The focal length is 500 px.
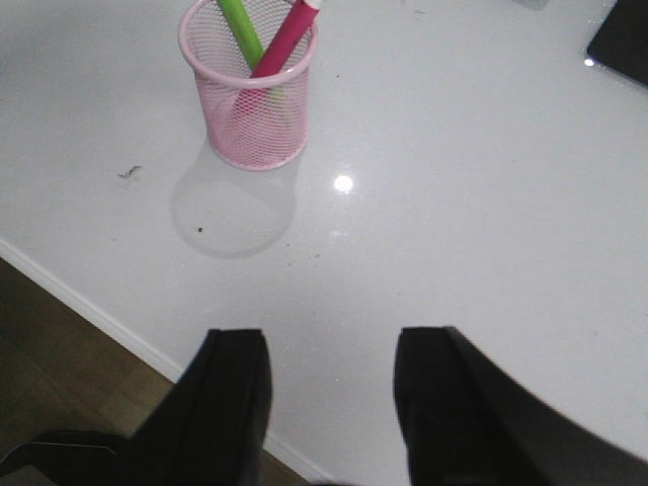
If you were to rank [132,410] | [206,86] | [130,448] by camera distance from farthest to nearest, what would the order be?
[132,410]
[206,86]
[130,448]

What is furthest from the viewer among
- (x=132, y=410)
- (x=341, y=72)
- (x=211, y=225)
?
(x=132, y=410)

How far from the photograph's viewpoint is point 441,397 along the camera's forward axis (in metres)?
0.091

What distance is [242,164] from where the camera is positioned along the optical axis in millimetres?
389

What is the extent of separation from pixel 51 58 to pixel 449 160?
0.349 metres

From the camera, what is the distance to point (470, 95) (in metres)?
0.442

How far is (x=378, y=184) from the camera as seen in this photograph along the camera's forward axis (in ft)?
1.295

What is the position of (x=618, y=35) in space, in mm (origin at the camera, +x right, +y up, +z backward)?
(288, 189, -486)

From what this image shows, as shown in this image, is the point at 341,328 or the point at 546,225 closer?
the point at 341,328

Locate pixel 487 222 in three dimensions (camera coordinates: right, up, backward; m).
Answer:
(0.129, 0.007, -0.385)

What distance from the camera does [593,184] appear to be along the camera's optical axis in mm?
407

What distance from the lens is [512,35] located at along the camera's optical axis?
1.573 feet

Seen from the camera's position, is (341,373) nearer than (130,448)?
No

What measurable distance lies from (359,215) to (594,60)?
0.284m

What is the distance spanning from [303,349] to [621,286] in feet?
0.778

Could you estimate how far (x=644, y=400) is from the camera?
0.331 metres

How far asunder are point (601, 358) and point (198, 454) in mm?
342

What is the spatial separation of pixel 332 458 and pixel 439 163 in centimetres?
23.7

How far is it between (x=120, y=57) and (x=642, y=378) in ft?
1.555

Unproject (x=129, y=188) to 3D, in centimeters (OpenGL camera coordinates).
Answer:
(-14.5, 3.2, -38.0)

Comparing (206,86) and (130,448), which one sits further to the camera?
(206,86)

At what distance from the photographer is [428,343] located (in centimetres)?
10.6

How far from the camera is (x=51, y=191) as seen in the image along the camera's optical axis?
37.4 centimetres
